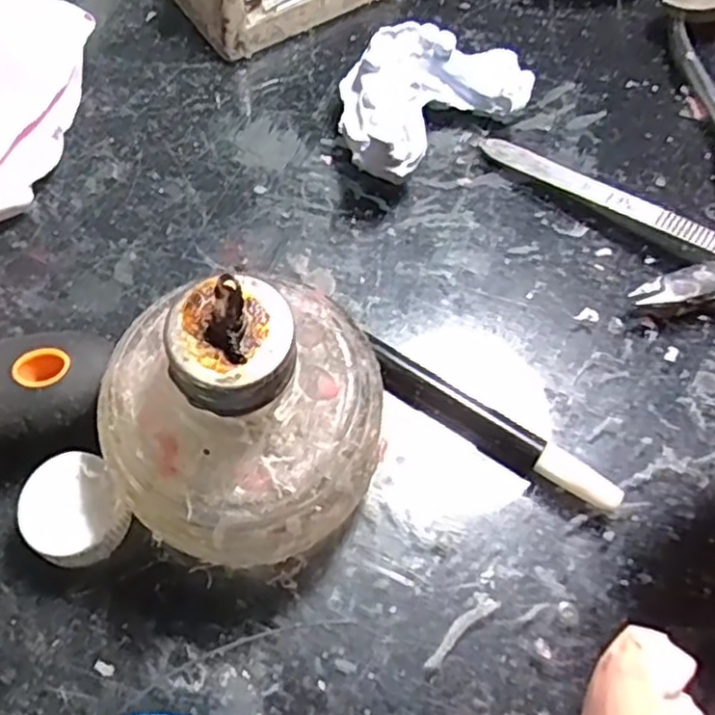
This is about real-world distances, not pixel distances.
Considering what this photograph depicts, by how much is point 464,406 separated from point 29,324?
0.149 meters

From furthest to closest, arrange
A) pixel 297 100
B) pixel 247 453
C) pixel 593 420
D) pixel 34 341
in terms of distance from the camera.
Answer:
pixel 297 100 > pixel 593 420 > pixel 34 341 > pixel 247 453

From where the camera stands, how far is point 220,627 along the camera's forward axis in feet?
0.666

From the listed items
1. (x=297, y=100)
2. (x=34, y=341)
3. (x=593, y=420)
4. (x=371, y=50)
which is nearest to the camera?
(x=34, y=341)

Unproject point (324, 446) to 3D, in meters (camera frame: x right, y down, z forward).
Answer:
(-0.009, 0.021, 0.177)

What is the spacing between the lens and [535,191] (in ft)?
0.879

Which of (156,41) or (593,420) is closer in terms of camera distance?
(593,420)

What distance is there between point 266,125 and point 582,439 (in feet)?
0.552

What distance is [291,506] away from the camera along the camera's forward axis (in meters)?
0.174

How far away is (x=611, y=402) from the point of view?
0.773 ft

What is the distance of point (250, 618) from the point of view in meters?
0.203

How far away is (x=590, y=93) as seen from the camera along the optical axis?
29.3cm

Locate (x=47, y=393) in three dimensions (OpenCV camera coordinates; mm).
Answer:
(-89, 10, 198)

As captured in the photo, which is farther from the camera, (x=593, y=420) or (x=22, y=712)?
(x=593, y=420)

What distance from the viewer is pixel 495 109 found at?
270 mm

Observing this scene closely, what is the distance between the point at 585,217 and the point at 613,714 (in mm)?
182

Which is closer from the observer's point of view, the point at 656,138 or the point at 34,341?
the point at 34,341

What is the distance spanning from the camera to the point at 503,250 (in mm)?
261

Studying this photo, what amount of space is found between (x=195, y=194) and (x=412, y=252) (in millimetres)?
87

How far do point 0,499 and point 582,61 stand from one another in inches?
11.12

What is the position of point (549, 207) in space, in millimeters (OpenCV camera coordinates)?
(72, -57, 266)

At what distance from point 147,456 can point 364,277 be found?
0.109 m

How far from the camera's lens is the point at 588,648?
0.208m
